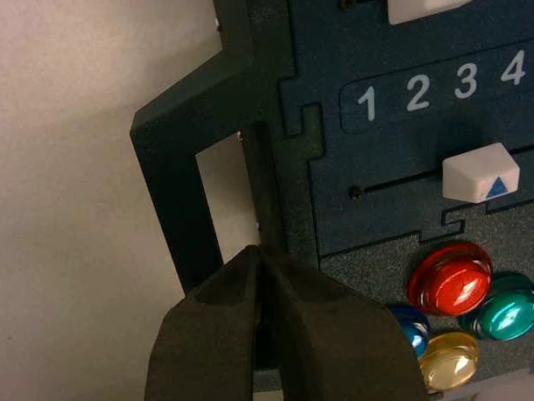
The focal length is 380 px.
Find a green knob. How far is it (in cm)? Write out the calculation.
Position in the image: (503, 318)
Endpoints: (483, 338), (531, 281)
Apparent size = sqrt((531 - 483)**2 + (338 - 281)**2) = 75 px
Real size ~ 3.0 cm
Depth = focal length * real size / apparent size = 380 * 3.0 / 75 = 15.2 cm
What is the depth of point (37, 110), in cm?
18.1
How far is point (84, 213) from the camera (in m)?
0.207
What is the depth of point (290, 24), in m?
0.097
